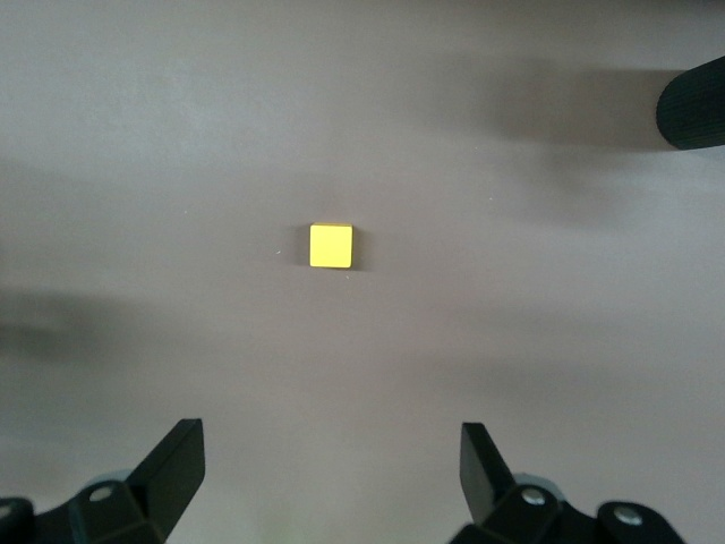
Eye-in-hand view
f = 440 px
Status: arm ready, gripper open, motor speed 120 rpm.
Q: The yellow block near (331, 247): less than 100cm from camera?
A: Yes
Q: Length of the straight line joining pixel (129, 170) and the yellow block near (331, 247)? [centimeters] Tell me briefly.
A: About 28.3cm apart.
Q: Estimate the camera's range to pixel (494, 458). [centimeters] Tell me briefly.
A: Approximately 12.0cm.
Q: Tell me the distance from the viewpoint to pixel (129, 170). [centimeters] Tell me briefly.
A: Depth: 55.9cm.
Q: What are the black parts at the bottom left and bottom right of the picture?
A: Gripper fingers
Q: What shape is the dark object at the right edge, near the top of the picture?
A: Rounded, like a cylinder
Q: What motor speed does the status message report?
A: The status message reports a motor speed of 120 rpm.
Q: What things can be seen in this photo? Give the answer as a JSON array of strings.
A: ["yellow block", "dark rounded object", "black gripper fingers", "grey surface"]
